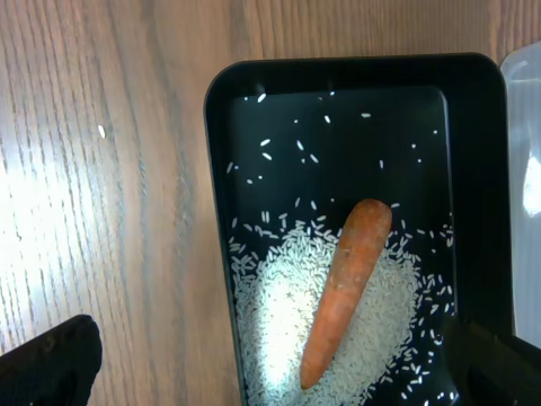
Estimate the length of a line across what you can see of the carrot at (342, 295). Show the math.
Physical size ≈ 2.2 cm
Endpoints: (325, 288), (358, 302)
Size in pixels = sqrt((358 - 325)^2 + (302 - 288)^2) = 36 px
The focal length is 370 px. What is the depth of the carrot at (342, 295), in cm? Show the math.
Distance = focal length * physical size / size in pixels = 370 * 2.2 / 36 = 22.6 cm
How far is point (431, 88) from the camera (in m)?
0.25
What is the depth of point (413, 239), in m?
0.26
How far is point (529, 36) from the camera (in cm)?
27.9
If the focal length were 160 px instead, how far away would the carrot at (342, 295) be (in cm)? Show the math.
Distance = focal length * physical size / size in pixels = 160 * 2.2 / 36 = 9.8 cm
